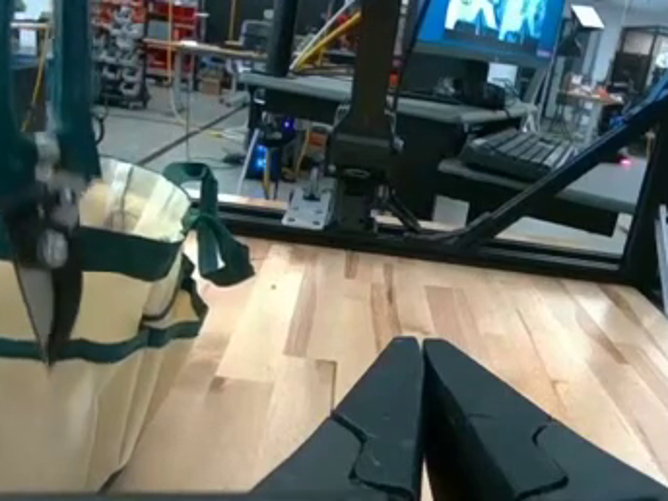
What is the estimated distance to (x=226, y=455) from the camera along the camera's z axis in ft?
1.617

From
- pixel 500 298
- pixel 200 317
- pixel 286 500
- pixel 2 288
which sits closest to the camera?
pixel 286 500

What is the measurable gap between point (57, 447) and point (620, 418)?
1.677 ft

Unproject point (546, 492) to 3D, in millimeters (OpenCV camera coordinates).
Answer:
(20, 22, 57)

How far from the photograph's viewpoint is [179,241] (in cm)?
34.2

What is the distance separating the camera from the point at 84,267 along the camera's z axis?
0.298 metres

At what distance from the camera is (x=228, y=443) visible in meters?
0.508

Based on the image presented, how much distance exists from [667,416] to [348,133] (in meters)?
0.460

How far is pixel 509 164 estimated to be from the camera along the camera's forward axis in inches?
81.70

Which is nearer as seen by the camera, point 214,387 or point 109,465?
point 109,465

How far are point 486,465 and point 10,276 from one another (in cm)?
27.6

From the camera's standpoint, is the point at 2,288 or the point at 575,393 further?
the point at 575,393

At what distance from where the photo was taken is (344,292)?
0.825 meters

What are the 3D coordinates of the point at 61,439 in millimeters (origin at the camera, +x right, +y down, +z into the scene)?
(-142, 99, 333)

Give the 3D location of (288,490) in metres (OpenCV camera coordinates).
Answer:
(-0.004, 0.023, 0.059)

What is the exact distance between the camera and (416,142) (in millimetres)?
2299

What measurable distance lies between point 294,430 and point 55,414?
24.8 cm

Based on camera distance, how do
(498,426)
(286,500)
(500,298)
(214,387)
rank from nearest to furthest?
(286,500) → (498,426) → (214,387) → (500,298)

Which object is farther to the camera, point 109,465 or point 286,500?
point 109,465

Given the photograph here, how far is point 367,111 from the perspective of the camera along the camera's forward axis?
28.17 inches

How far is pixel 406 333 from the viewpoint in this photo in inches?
28.89

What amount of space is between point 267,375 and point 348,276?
289 millimetres

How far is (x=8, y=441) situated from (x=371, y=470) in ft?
1.068
